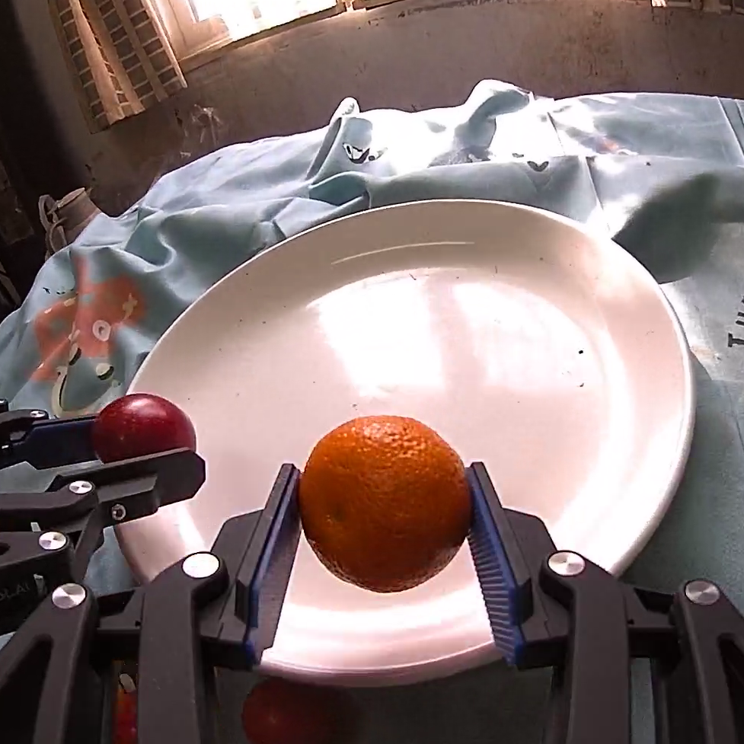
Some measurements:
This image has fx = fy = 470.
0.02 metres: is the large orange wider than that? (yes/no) yes
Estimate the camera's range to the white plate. about 0.222 metres
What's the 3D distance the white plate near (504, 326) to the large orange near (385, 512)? about 0.147 metres
